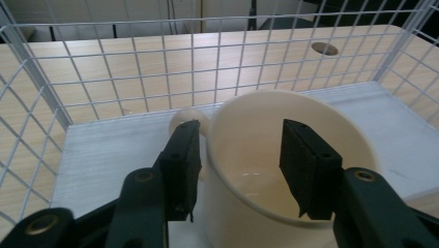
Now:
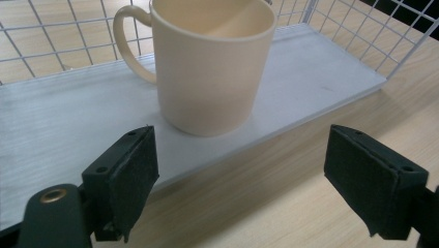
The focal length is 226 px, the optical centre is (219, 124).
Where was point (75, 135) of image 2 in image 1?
[116, 188]
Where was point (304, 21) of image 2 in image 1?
[375, 79]
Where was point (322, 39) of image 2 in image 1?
[396, 105]
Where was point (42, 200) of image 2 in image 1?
on the gripper
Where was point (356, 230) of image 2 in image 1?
out of view
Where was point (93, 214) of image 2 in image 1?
on the gripper
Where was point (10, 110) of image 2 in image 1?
[72, 151]
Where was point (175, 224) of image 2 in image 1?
out of view
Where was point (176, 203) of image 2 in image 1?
out of view
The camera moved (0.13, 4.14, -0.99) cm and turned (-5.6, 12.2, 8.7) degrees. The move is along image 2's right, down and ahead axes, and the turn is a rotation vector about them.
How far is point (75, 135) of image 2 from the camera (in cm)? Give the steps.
Match in image 1: (116, 188)
Lens distortion: small
With the camera's turn undone = (116, 188) rotated by (5.6, -12.2, -8.7) degrees = (66, 191)
Parallax in y = 191 - 135 = 56 px
Pixels from centre = 191 - 124 = 67 px
Depth = (focal length * move down - pixels from centre * move ahead) / parallax = (226 * 4.14 - 67 * (-0.99)) / 56 = (935.64 - (-66.33)) / 56 = 1001.97 / 56 = 17.9 cm
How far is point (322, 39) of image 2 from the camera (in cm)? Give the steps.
Match in image 1: (396, 105)
Lens distortion: small
With the camera's turn undone = (396, 105) rotated by (5.6, -12.2, -8.7) degrees = (325, 66)
Parallax in y = 66 - 39 = 27 px
Pixels from centre = 66 - 124 = -58 px
Depth = (focal length * move down - pixels from centre * move ahead) / parallax = (226 * 4.14 - (-58) * (-0.99)) / 27 = (935.64 - 57.42) / 27 = 878.22 / 27 = 32.5 cm
